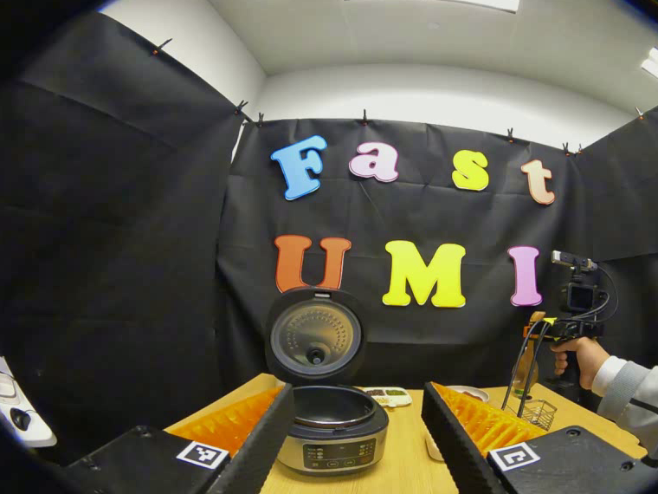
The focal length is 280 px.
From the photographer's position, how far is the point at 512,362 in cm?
87.1

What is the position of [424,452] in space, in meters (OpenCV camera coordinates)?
(0.189, 0.509, 0.416)

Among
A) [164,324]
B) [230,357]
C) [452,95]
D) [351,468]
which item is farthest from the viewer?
[452,95]

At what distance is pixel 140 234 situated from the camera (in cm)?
83.5

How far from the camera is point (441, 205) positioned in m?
1.08

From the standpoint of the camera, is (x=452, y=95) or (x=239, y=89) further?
(x=239, y=89)

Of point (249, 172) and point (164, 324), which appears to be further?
point (249, 172)

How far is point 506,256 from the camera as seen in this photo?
0.97 metres

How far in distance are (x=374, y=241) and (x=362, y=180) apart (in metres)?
0.32

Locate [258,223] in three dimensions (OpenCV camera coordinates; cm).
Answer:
(-30.8, -11.9, 117.3)

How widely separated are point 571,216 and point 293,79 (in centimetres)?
214.2

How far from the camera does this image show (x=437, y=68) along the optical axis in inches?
61.28

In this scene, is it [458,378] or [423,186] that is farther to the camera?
[423,186]

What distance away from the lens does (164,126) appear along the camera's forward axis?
0.85 m

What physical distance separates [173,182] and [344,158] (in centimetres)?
74.8

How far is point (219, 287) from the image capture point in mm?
1129

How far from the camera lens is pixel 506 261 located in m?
0.96

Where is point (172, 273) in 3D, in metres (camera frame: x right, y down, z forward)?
(-0.610, 0.100, 0.945)

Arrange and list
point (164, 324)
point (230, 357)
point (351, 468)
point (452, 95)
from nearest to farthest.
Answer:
point (351, 468)
point (164, 324)
point (230, 357)
point (452, 95)

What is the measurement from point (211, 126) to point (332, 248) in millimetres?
847

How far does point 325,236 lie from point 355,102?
1152 millimetres

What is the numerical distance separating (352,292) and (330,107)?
4.517ft

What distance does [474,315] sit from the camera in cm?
94.1
